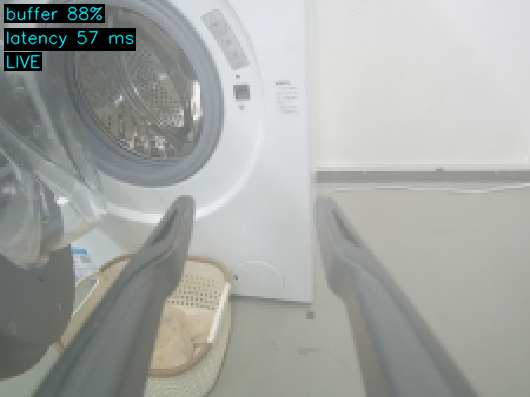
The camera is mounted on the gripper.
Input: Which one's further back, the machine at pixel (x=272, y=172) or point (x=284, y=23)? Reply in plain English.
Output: My answer is the machine at pixel (x=272, y=172).
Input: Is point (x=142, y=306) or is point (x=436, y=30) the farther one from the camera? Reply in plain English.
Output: Looks like point (x=436, y=30).
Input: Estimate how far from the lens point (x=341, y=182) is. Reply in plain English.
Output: 43.5 in or so.
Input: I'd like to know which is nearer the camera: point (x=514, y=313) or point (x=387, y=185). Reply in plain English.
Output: Point (x=514, y=313) sits closer.
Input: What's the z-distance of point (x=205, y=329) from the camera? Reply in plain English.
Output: It's roughly 23.7 in from the lens.
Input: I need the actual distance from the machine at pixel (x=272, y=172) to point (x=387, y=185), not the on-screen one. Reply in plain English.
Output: 27.7 in or so.
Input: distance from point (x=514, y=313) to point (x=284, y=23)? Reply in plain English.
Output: I get 28.1 in.
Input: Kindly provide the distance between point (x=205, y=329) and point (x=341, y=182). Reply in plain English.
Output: It's about 28.0 in.
